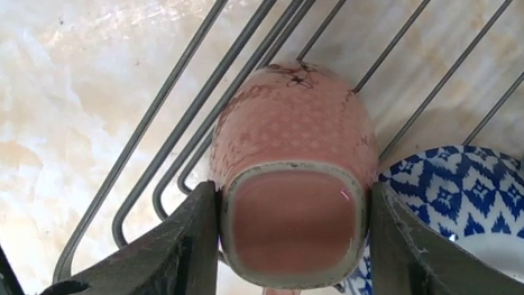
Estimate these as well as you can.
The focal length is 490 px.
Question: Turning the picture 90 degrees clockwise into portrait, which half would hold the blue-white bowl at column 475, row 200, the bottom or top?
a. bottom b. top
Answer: a. bottom

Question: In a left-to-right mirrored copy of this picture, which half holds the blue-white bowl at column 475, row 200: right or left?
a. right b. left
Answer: b. left

